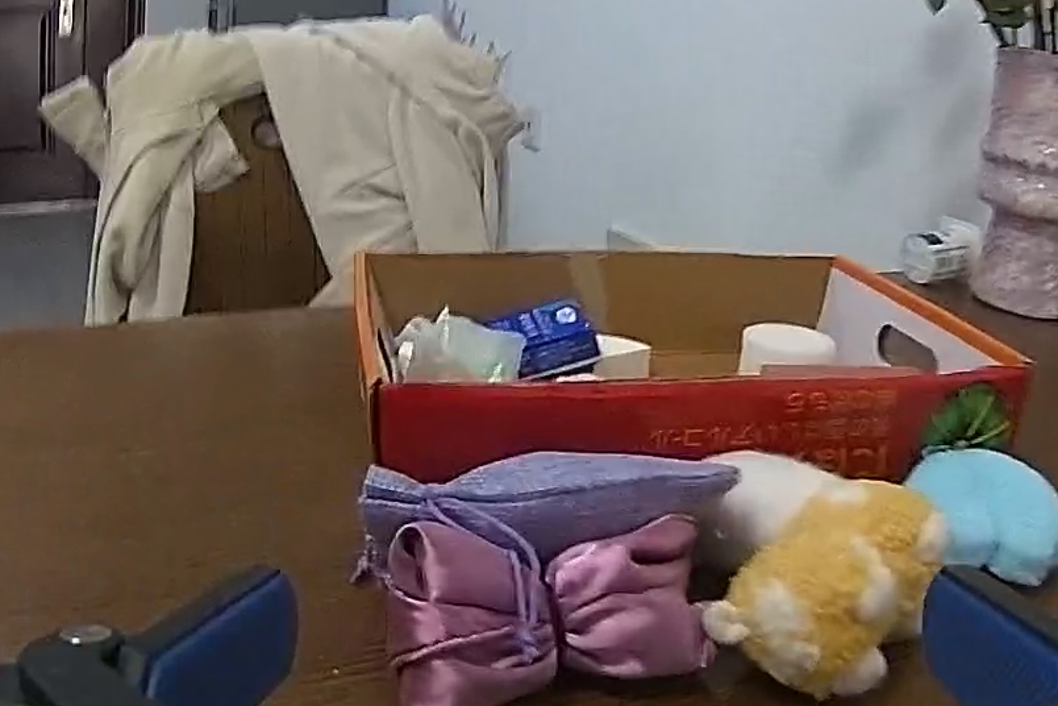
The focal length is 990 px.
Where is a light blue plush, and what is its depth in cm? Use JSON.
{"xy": [998, 515], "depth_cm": 40.3}
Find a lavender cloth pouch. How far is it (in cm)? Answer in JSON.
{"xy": [540, 493], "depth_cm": 32.8}
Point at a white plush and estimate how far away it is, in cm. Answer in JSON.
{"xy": [770, 488], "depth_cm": 37.5}
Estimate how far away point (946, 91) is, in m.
1.030
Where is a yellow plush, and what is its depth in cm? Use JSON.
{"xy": [834, 588], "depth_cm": 30.2}
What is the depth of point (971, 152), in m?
1.006
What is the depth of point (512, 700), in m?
0.313
